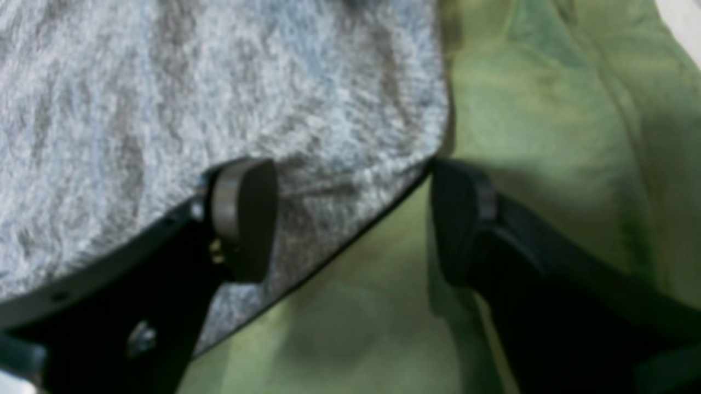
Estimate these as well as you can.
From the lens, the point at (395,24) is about 0.129m away.
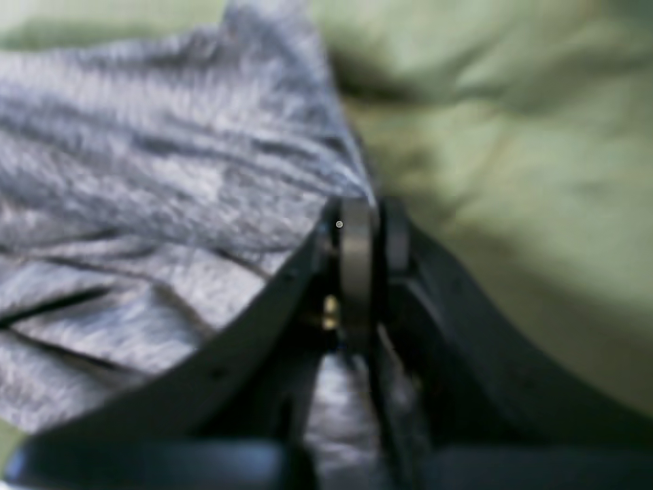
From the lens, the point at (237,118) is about 0.132m away.
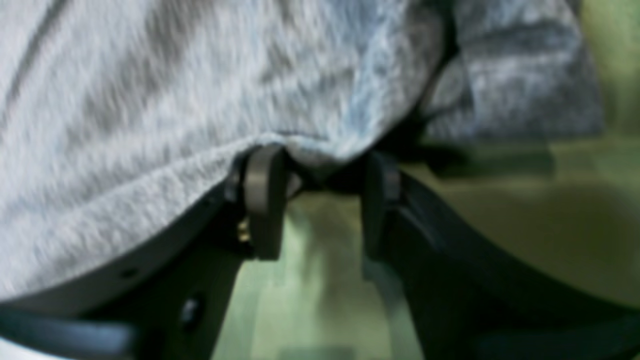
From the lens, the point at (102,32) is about 0.161m away.
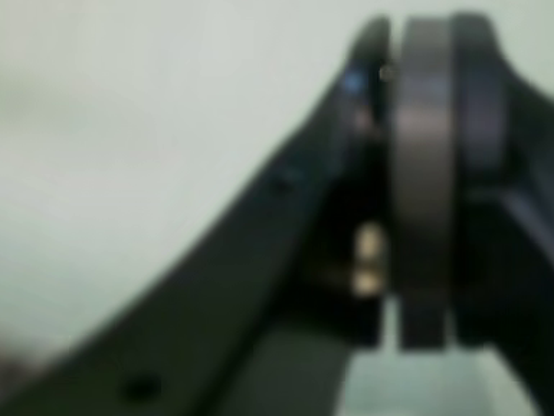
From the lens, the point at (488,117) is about 0.086m away.
